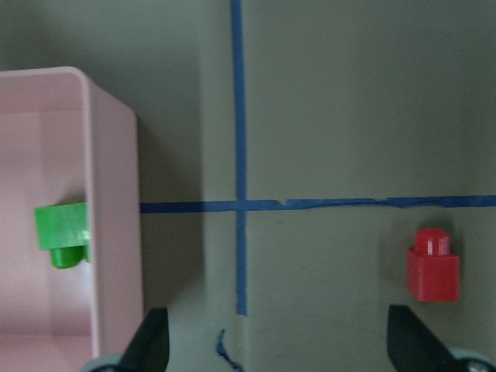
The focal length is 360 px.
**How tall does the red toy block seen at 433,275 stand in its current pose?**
1.2 inches

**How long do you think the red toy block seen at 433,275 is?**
2.4 inches

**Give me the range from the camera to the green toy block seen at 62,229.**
12.2 inches

